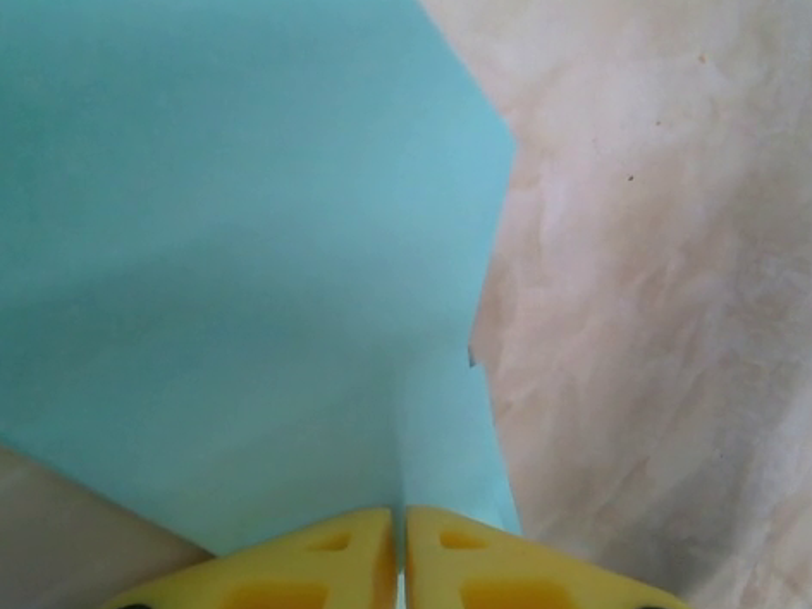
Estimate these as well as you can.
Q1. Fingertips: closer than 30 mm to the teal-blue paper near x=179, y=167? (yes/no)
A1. No

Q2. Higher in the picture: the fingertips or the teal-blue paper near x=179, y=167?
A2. The teal-blue paper near x=179, y=167

